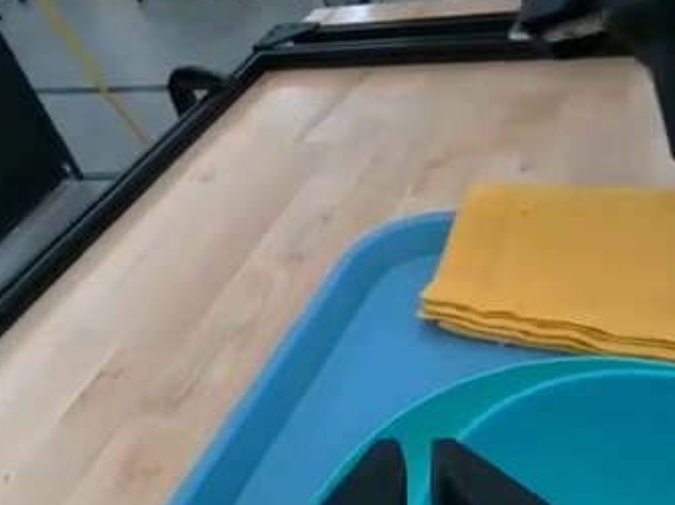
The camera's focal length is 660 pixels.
the tray at x=363, y=357 L-R distance from jaws = 0.2 cm to the left.
